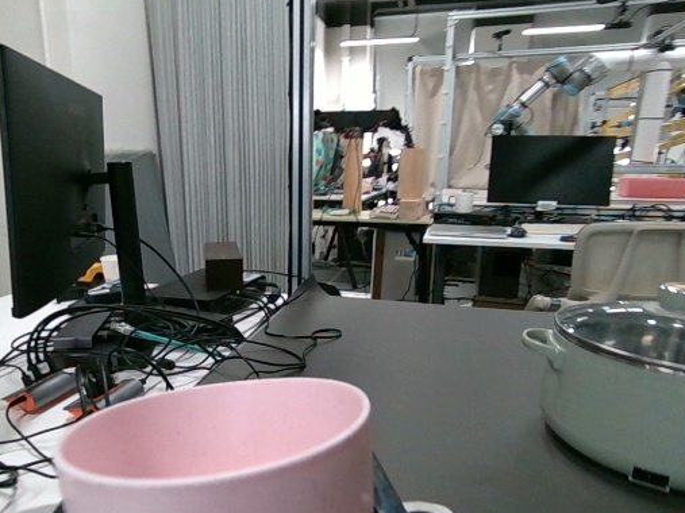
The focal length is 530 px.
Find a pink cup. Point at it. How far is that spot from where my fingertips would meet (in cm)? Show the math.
Where the fingertips would meet: at (241, 492), depth ≈ 16.4 cm
Pink cup: at (220, 497), depth ≈ 9.5 cm
Ahead = object depth - fingertip depth = 9.5 - 16.4 = -6.9 cm
Right of the fingertips ≈ 0.1 cm
Down from the fingertips ≈ -2.5 cm
Total distance = √(ahead² + right² + down²) = √((-6.9)² + 0.1² + (-2.5)²) = 7.3 cm
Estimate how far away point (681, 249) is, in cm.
162.4
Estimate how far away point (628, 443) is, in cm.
52.5
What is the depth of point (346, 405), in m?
0.143
